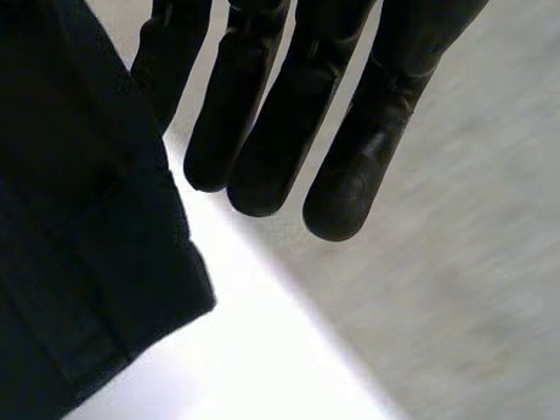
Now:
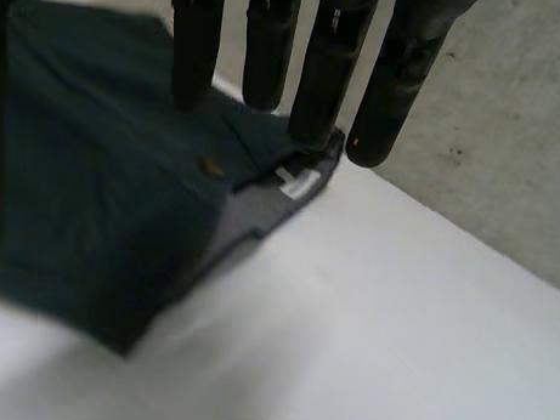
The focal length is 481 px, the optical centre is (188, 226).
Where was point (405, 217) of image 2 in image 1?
[258, 300]
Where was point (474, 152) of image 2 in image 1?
[345, 252]
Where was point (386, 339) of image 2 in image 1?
out of view
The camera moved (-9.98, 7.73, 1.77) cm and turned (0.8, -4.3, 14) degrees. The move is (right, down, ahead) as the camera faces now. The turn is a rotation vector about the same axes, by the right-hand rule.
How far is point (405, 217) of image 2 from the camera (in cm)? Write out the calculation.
In image 1: (258, 300)
Lens distortion: small
Corrected for the turn = (258, 300) rotated by (-0.8, 4.3, -14) degrees = (312, 284)
Parallax in x = 312 - 405 = -93 px
Pixels from centre = 312 - 188 = 124 px
Depth = (focal length * move right - pixels from centre * move ahead) / parallax = (481 * (-9.98) - 124 * 1.77) / (-93) = (-4800.38 - 219.48) / (-93) = -5019.86 / (-93) = 54.0 cm
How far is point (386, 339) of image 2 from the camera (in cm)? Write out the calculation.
In image 1: out of view, so can't triangulate
Depth by eye ≈ 30.8 cm
